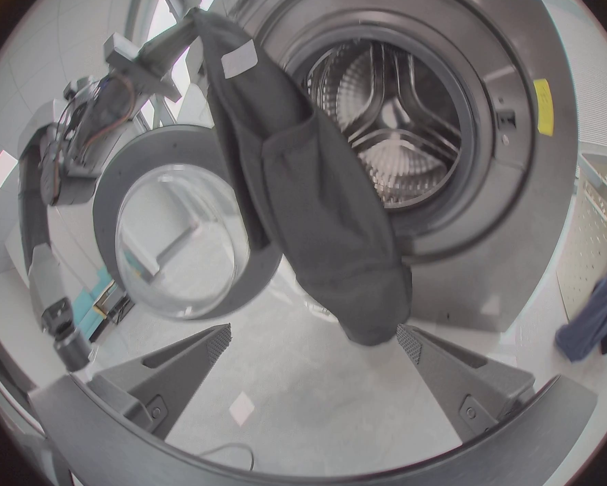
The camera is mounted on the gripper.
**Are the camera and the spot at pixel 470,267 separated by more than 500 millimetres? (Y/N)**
N

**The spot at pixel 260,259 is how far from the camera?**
approx. 406 millimetres

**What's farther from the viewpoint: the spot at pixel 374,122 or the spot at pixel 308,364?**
the spot at pixel 308,364

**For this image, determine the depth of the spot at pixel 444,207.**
approx. 199 millimetres

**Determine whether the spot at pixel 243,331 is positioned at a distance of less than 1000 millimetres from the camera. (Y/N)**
Y

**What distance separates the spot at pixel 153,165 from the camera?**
approx. 261 millimetres

